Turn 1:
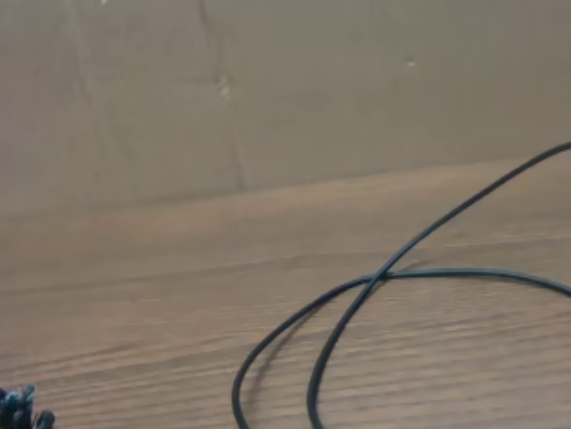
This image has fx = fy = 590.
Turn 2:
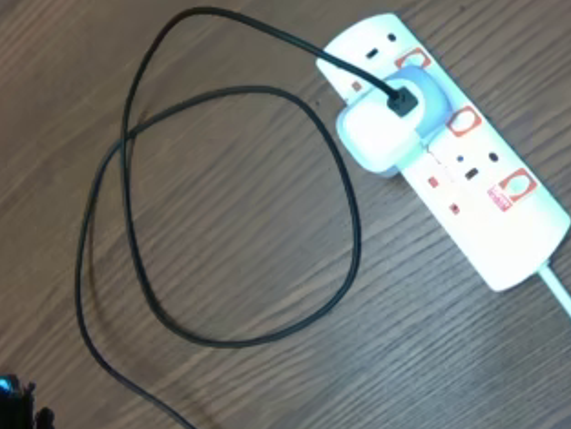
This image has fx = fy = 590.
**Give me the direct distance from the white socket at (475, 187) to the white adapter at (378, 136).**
approx 7.0 cm

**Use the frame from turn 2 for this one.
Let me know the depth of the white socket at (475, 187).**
36.9 cm from the camera.

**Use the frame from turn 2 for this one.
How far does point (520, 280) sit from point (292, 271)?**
16.0 cm or so.

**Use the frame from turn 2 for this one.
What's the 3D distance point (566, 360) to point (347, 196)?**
18.1 cm

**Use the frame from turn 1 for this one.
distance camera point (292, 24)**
The depth is 57.8 cm.

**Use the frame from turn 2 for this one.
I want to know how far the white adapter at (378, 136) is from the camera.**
It's roughly 36.8 cm from the lens.

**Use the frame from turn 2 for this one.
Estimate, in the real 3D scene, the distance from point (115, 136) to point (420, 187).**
That's roughly 26.8 cm.

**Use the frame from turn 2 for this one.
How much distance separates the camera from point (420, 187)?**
About 38.3 cm from the camera.

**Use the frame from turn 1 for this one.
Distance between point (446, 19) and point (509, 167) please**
My estimate is 15.8 cm.

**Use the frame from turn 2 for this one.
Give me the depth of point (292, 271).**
The depth is 43.8 cm.

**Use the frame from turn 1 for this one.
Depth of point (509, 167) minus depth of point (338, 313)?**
15.4 cm more distance.

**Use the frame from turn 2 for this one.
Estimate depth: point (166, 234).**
48.1 cm or so.

